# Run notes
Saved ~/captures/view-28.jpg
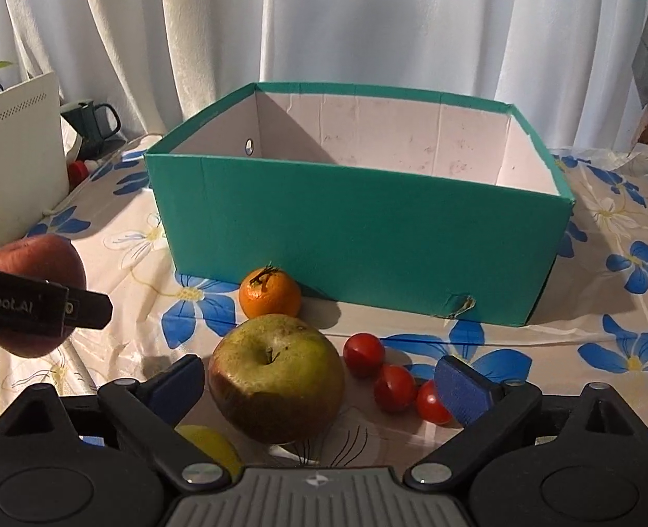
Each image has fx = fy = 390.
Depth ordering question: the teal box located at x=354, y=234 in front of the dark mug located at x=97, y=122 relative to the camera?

yes

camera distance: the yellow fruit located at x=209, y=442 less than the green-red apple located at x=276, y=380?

yes

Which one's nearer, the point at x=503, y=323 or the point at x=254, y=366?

the point at x=254, y=366

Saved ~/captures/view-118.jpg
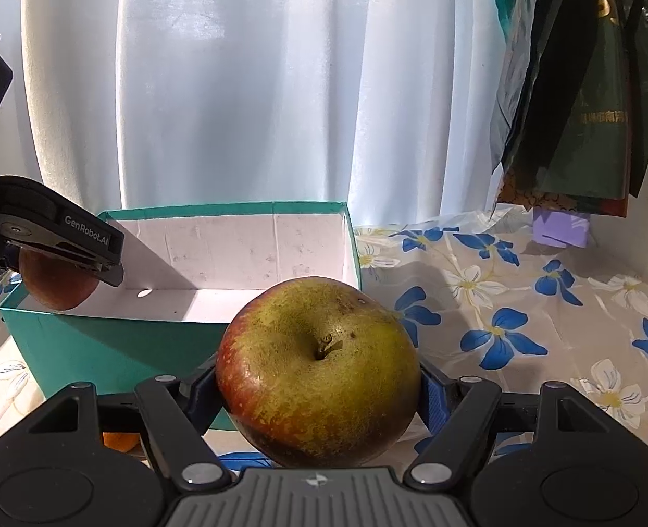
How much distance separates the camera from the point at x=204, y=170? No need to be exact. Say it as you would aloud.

fifty-two centimetres

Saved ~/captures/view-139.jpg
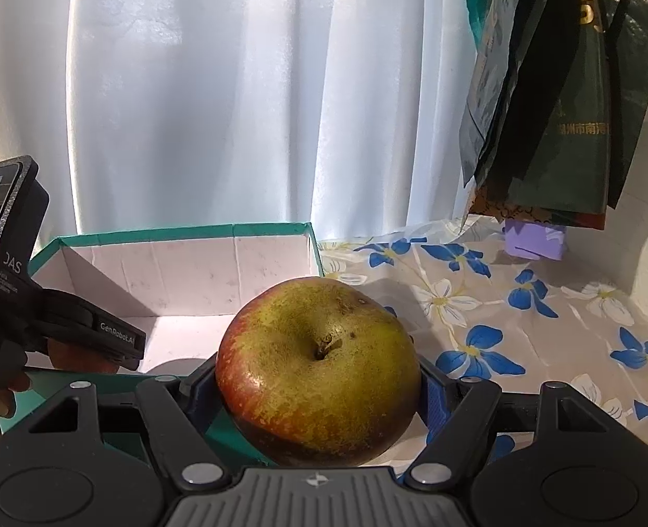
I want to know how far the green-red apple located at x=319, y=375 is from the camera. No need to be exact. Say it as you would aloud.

ten centimetres

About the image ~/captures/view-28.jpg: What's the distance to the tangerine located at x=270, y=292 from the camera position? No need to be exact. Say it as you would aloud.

twenty-four centimetres

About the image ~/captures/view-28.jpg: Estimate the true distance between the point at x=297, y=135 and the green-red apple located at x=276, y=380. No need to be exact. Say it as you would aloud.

thirty-two centimetres

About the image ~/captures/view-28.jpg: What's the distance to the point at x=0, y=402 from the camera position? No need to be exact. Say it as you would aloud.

twenty centimetres

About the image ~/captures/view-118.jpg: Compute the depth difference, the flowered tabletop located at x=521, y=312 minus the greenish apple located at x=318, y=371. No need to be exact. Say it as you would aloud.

thirty centimetres

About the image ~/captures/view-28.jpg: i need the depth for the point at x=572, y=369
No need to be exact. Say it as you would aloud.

twenty-two centimetres

